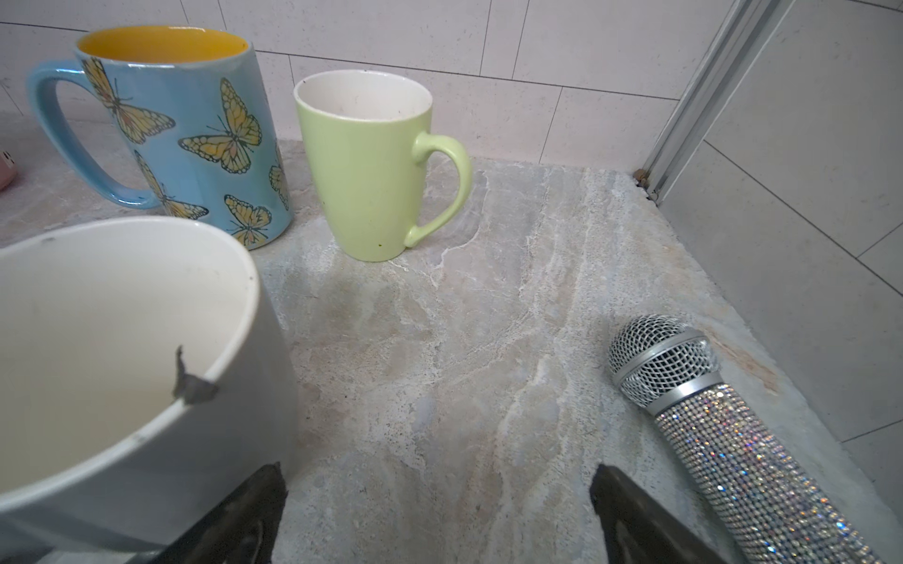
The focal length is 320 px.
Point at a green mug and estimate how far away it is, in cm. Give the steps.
Position in the image: (377, 196)
Edges: (313, 180), (443, 135)
Size in the image = sqrt((443 - 313)^2 + (180 - 135)^2) = 138 px
Physical size ≈ 8.8 cm
Distance from the camera = focal length * physical size / size in the image = 320 * 8.8 / 138 = 20.4 cm
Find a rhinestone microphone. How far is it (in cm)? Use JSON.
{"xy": [785, 523], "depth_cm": 12.8}
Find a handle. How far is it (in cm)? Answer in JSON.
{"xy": [95, 177], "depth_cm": 21.8}
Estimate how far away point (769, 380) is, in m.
0.217
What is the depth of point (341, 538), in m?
0.138
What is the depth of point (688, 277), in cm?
27.6
